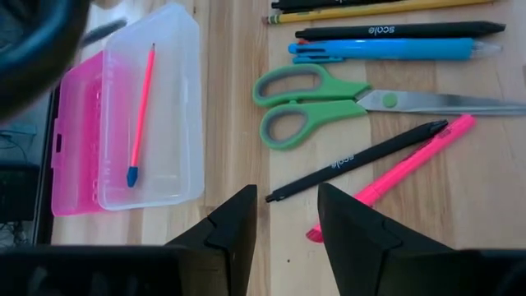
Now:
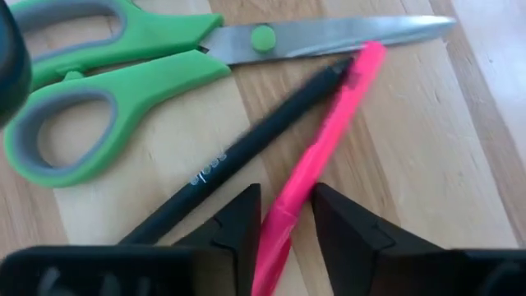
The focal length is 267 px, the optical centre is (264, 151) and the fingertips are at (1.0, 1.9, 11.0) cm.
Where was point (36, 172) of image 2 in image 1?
[267, 139]
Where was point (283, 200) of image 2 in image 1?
[376, 188]
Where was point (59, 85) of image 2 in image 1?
[286, 105]
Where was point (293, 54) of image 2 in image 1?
[406, 111]
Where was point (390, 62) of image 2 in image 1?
[479, 125]
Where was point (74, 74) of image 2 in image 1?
[293, 101]
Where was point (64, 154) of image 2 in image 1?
[278, 135]
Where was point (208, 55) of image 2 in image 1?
[356, 103]
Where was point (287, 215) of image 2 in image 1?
[374, 192]
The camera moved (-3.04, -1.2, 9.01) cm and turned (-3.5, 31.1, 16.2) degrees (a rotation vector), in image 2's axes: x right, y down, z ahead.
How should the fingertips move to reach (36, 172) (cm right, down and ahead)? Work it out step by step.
In image 1: (267, 139)
Lens distortion: small
Without the rotation = (267, 139) rotated by (3.5, -31.1, -16.2) degrees = (102, 142)
Disparity in x = 102 − 36 = 66 px
Pixels from centre = 102 − 264 = -162 px
Depth = (focal length × move right − pixels from centre × move ahead) ÷ disparity = (267 × (-3.04) − (-162) × 9.01) ÷ 66 = (-811.68 − (-1459.62)) ÷ 66 = 647.94 ÷ 66 = 9.8 cm
Right of the camera = (x − centre x) × depth ÷ focal length = (36 − 264) × 9.8 ÷ 267 = -8.4 cm
Down from the camera = (y − centre y) × depth ÷ focal length = (172 − 151) × 9.8 ÷ 267 = 0.8 cm
From the fingertips = (right, down, depth) − fingertips = (-8.4, 0.8, 9.8) − (1.0, 1.9, 11.0) = (-9.4, -1.1, -1.2) cm
Between the fingers? no
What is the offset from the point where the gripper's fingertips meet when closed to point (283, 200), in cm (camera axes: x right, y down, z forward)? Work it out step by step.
In image 1: (376, 188)
Lens distortion: small
Without the rotation = (376, 188) rotated by (3.5, -31.1, -16.2) degrees = (230, 159)
Disparity in x = 230 − 283 = -53 px
Pixels from centre = 230 − 264 = -34 px
Depth = (focal length × move right − pixels from centre × move ahead) ÷ disparity = (267 × (-3.04) − (-34) × 9.01) ÷ (-53) = (-811.68 − (-306.34)) ÷ (-53) = -505.34 ÷ (-53) = 9.5 cm
Right of the camera = (x − centre x) × depth ÷ focal length = (283 − 264) × 9.5 ÷ 267 = 0.7 cm
Down from the camera = (y − centre y) × depth ÷ focal length = (200 − 151) × 9.5 ÷ 267 = 1.7 cm
From the fingertips = (right, down, depth) − fingertips = (0.7, 1.7, 9.5) − (1.0, 1.9, 11.0) = (-0.3, -0.2, -1.5) cm
Between the fingers? yes
